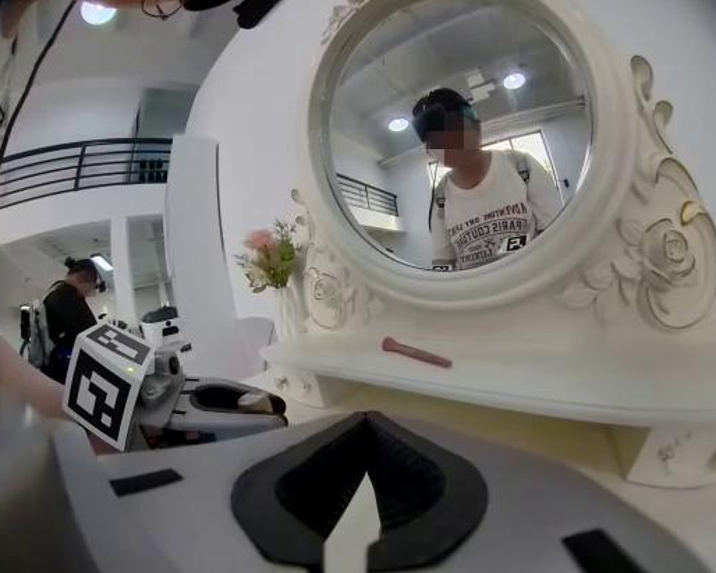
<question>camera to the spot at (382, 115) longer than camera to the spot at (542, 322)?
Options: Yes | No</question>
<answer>Yes</answer>
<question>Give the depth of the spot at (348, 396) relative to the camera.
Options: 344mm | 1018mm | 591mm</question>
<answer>344mm</answer>
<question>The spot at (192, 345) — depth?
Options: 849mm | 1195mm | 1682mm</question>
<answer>849mm</answer>
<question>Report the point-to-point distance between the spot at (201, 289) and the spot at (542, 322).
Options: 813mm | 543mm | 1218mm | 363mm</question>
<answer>1218mm</answer>
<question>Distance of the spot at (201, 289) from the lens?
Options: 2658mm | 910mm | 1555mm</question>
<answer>910mm</answer>
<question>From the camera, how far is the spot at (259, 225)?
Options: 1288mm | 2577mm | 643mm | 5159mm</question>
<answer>643mm</answer>
